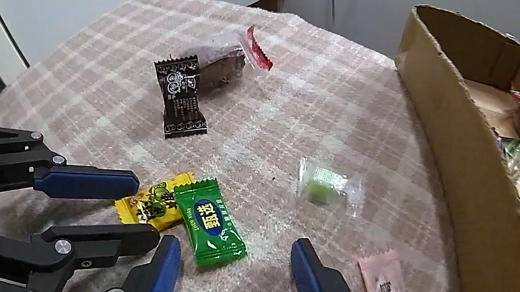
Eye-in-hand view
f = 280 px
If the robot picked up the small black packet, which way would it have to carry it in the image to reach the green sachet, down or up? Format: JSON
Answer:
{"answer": "down"}
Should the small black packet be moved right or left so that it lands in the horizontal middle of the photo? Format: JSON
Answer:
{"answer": "right"}
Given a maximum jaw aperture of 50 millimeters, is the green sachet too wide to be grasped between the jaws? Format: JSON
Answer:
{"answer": false}
